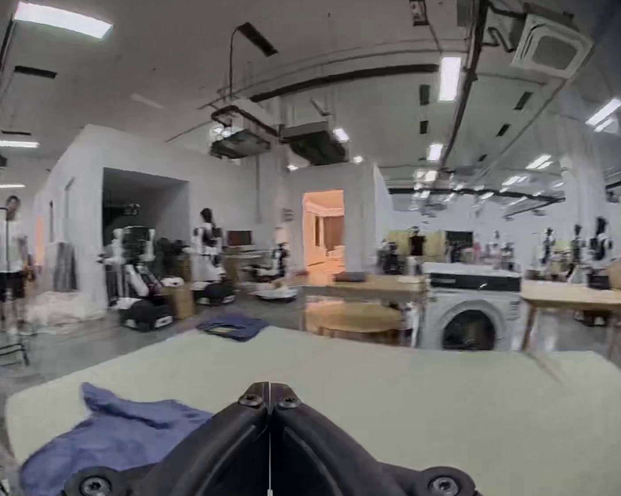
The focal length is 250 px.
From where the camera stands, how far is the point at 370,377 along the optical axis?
717 mm

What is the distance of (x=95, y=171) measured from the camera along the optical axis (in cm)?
280.2

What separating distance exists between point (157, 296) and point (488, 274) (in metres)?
3.162

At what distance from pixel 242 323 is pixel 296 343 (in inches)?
10.86

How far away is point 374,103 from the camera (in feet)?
21.505

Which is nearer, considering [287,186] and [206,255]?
[206,255]

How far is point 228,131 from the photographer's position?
5245 millimetres

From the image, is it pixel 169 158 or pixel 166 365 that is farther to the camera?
pixel 169 158

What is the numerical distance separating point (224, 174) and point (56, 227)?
3.976 metres

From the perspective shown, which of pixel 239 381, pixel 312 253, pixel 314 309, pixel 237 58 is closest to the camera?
pixel 239 381

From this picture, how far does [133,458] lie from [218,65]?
650.7 cm

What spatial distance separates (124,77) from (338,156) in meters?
5.624

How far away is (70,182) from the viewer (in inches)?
112.13

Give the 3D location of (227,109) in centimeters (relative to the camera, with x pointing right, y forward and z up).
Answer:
(-146.1, 415.0, 267.6)

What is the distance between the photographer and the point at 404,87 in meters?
5.680

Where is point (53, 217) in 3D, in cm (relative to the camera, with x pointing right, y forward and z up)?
(-518.0, 326.3, 84.5)

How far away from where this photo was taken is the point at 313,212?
7219 millimetres

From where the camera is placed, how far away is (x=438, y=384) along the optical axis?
0.639m

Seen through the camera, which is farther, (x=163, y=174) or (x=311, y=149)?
(x=311, y=149)

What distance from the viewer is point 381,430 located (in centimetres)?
45.8

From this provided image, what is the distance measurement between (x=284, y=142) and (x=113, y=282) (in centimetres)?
475.4

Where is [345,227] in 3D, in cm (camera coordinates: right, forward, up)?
(90.6, 643.7, 53.7)

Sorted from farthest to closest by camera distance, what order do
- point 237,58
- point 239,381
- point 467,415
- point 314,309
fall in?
1. point 237,58
2. point 314,309
3. point 239,381
4. point 467,415
